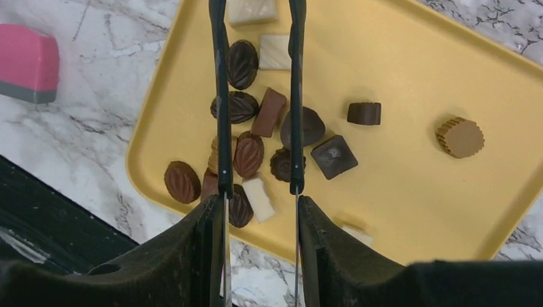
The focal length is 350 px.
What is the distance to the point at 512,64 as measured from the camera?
0.250 metres

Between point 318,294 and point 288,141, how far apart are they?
186 mm

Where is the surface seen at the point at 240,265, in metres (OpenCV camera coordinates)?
(-0.028, 0.101, 0.310)

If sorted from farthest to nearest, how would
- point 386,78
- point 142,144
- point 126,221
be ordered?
point 126,221 → point 142,144 → point 386,78

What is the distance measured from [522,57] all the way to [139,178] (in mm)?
301

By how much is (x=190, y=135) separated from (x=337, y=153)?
4.59 inches

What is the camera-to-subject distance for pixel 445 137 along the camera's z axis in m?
0.251

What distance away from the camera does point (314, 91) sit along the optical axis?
264mm

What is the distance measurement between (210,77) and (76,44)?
108 millimetres

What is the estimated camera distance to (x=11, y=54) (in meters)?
0.251

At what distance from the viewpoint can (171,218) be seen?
0.302m

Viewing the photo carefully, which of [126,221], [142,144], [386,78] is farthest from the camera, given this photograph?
[126,221]

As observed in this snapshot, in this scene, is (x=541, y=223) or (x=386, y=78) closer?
(x=386, y=78)

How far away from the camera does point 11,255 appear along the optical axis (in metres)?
0.315

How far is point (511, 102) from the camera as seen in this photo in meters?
0.258

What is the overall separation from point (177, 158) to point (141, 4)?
0.394 ft

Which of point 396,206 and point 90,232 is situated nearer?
point 396,206

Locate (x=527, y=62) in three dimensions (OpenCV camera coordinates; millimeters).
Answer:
(180, -64, 241)

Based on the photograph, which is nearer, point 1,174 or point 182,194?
point 182,194

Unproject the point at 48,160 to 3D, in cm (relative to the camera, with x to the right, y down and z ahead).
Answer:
(-19.1, 0.6, 29.4)

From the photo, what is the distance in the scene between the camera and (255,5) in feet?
0.780

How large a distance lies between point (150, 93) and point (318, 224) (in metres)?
0.199

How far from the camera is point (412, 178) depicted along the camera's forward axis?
278 millimetres
